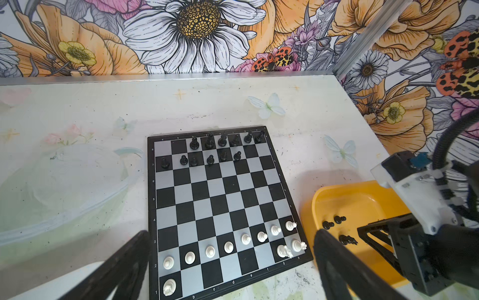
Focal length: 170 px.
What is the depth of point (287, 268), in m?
0.30
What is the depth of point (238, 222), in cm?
31.8
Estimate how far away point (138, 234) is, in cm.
8.8
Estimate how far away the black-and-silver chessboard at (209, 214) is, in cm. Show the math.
True span ≈ 28.3 cm
Edges: (149, 219), (295, 208)
Apparent span = sqrt((295 - 149)^2 + (219 - 208)^2) = 146 px
Distance from the camera = focal length * true span / apparent span = 170 * 28.3 / 146 = 33.0 cm
